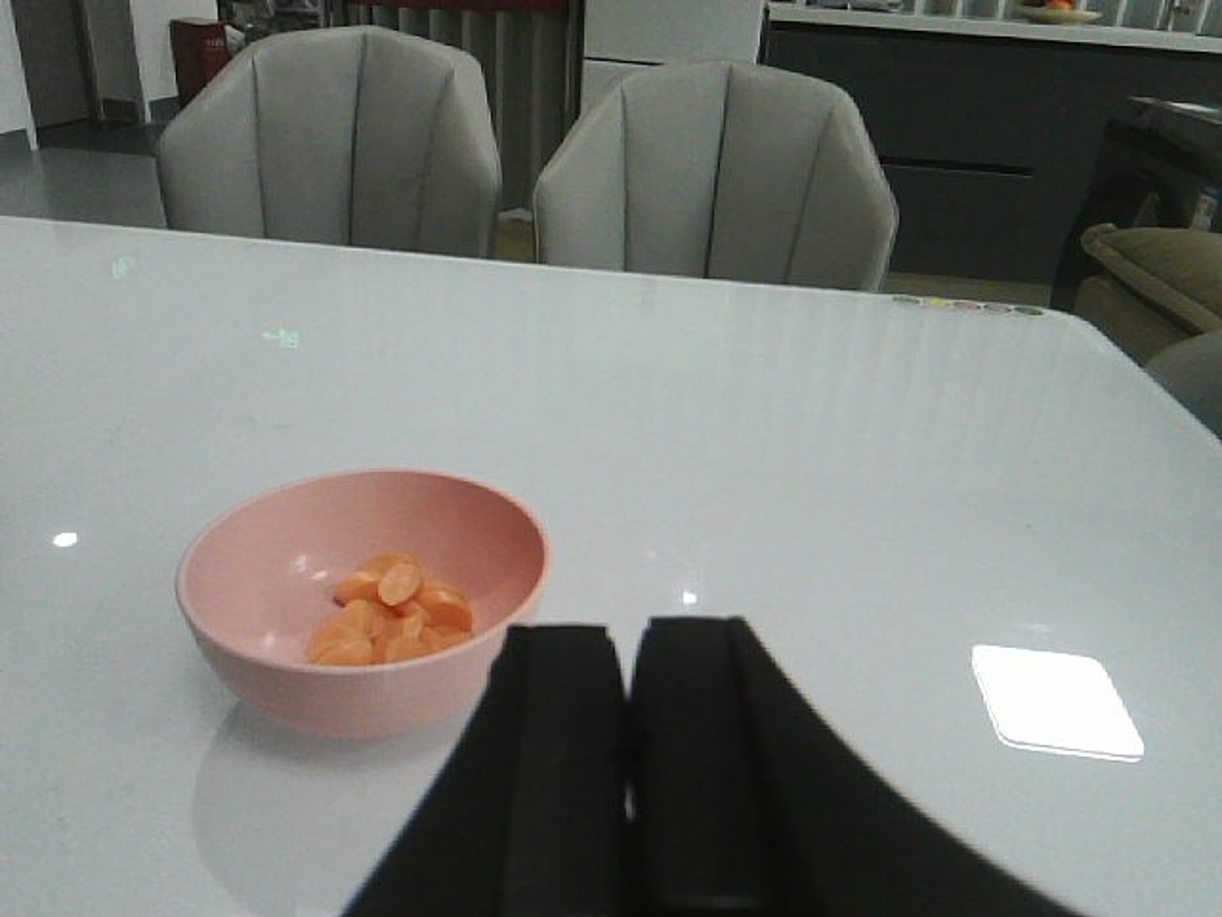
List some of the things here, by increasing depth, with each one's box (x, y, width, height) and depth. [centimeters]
orange carrot slice: [382, 636, 50, 27]; 37.2 cm
orange carrot slice: [395, 602, 33, 36]; 38.7 cm
pink bowl: [176, 470, 374, 267]; 38.7 cm
orange carrot slice: [432, 625, 40, 25]; 38.9 cm
orange carrot slice: [378, 562, 44, 44]; 39.3 cm
orange carrot slice: [414, 581, 60, 51]; 39.3 cm
orange carrot slice: [334, 569, 46, 37]; 40.0 cm
orange carrot slice: [359, 552, 61, 25]; 41.0 cm
grey upholstered chair: [1146, 331, 76, 106]; 74.9 cm
grey upholstered chair: [535, 61, 362, 229]; 131.2 cm
grey upholstered chair: [157, 27, 343, 229]; 138.8 cm
brown cushion: [1083, 224, 139, 108]; 141.8 cm
grey upholstered chair: [1073, 224, 149, 139]; 144.2 cm

